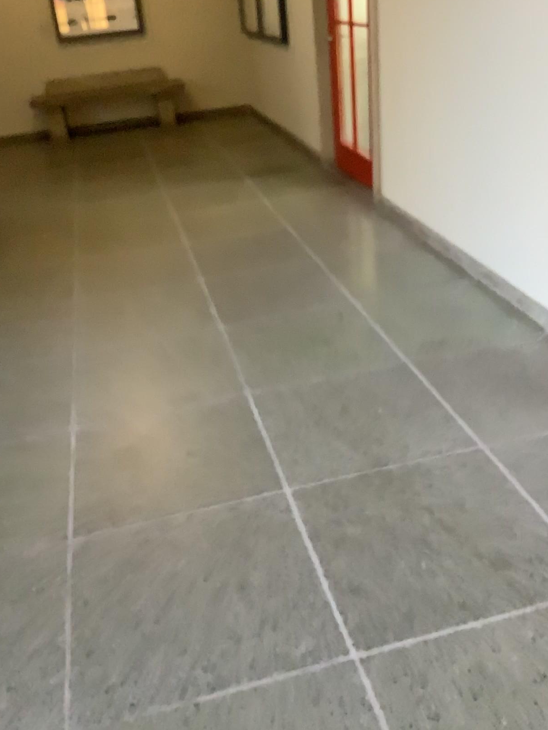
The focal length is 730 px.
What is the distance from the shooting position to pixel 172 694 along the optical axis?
5.79 feet

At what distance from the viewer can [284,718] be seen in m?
1.68

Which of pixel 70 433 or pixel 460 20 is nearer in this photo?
pixel 70 433

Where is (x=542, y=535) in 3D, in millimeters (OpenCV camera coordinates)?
(771, 490, 2093)

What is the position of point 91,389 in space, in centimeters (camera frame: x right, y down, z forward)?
(-78, 10, 313)

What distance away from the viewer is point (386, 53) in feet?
14.9

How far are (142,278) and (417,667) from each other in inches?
119

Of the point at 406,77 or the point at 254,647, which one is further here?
the point at 406,77

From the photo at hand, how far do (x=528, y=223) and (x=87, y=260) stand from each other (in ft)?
8.91

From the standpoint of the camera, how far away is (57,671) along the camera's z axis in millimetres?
1857

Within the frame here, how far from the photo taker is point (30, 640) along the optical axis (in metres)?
1.95

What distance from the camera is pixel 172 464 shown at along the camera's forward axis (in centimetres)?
259

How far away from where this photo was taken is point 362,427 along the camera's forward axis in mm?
2688

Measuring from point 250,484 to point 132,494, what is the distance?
398 millimetres

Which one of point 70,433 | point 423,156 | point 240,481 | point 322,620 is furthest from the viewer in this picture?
point 423,156

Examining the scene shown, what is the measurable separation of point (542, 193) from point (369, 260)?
128cm

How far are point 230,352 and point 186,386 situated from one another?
13.0 inches

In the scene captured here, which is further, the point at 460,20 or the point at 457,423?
the point at 460,20

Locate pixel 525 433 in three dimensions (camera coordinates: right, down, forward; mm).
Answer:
(880, 241, 2543)

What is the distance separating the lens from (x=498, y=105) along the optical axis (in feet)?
10.7

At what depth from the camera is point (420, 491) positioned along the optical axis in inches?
91.7

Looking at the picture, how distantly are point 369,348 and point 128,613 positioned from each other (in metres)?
1.65

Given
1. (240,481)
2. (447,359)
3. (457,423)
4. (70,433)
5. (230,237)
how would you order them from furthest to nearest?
(230,237)
(447,359)
(70,433)
(457,423)
(240,481)
